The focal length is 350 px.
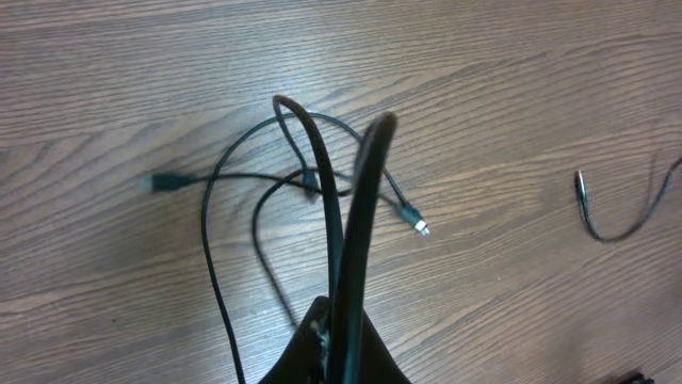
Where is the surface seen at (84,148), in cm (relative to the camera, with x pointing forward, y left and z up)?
(29.8, 22.4, 3.8)

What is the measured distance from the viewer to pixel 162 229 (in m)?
0.32

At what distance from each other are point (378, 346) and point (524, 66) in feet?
1.48

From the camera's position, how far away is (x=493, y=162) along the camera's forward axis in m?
0.42

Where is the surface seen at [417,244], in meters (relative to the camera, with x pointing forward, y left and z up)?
(0.397, -0.086, -0.060)

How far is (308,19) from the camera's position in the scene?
343 mm

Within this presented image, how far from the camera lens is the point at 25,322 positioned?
29.5cm

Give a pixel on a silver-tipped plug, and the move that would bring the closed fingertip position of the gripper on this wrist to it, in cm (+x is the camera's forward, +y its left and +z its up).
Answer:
(419, 223), offset (29.8, -8.8, -0.1)

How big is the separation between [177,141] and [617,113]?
55.2 cm

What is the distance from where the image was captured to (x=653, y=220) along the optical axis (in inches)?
19.88

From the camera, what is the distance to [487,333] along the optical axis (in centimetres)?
43.7

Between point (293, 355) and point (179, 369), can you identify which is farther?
point (179, 369)

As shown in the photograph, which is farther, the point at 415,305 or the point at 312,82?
the point at 415,305

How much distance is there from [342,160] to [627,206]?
0.43 metres

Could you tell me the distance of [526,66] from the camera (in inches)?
16.53

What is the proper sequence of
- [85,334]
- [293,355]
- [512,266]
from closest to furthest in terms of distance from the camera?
[293,355] < [85,334] < [512,266]

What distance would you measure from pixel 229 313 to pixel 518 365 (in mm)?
380

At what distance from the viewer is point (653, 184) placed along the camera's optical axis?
49.8 cm
